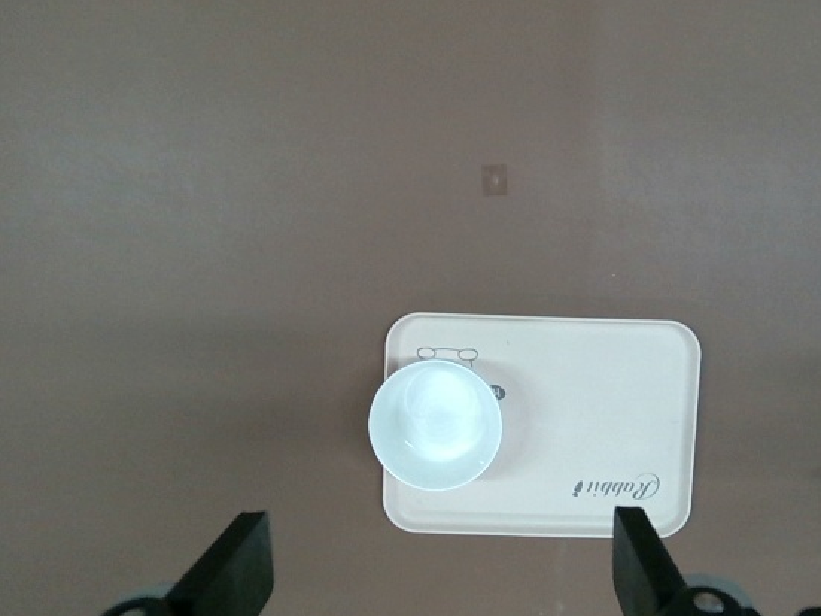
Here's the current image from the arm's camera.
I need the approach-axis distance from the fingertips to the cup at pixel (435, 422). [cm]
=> 38.4 cm
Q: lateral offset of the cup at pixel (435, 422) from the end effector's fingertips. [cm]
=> left by 3.4 cm
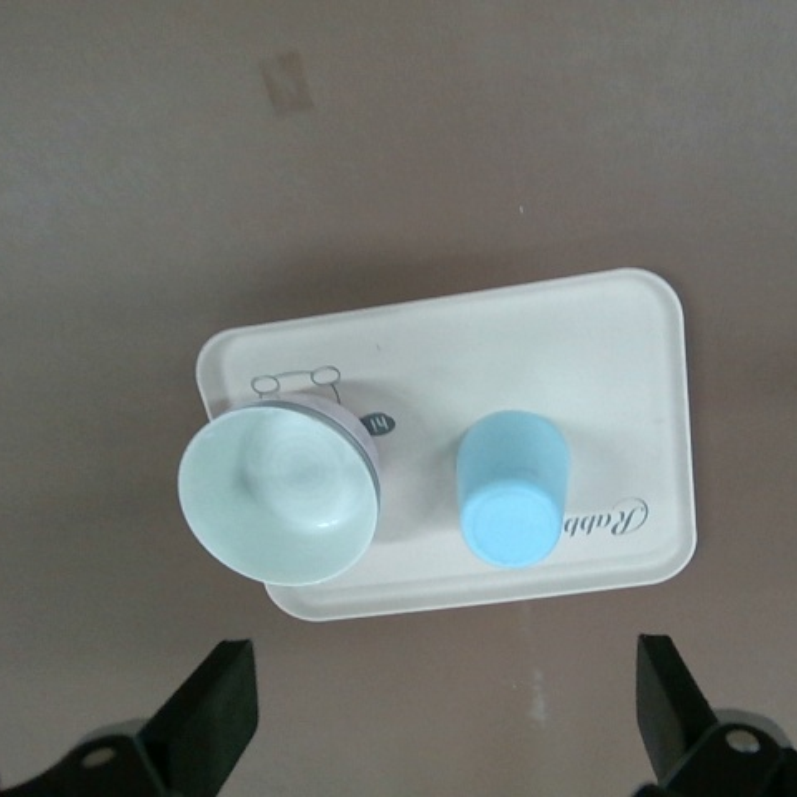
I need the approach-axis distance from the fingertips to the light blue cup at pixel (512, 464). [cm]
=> 19.7 cm
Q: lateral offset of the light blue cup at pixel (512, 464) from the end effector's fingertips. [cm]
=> right by 2.2 cm
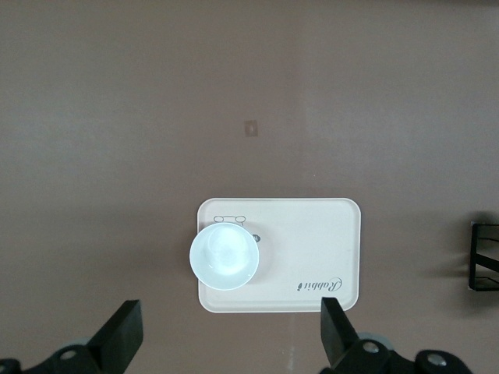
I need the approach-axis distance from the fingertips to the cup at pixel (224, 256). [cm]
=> 38.7 cm
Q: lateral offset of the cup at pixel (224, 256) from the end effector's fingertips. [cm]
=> left by 4.2 cm
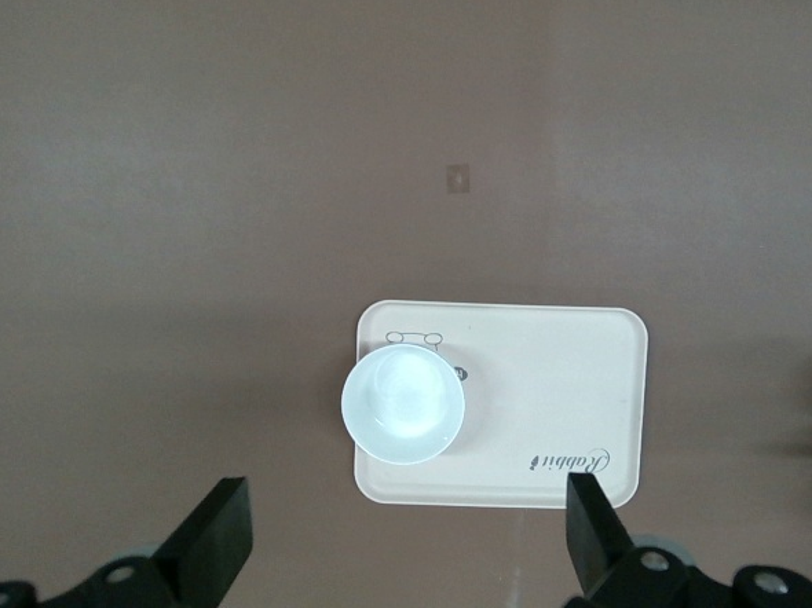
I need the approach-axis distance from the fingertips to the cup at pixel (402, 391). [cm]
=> 38.4 cm
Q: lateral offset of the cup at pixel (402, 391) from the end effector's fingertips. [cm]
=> left by 3.4 cm
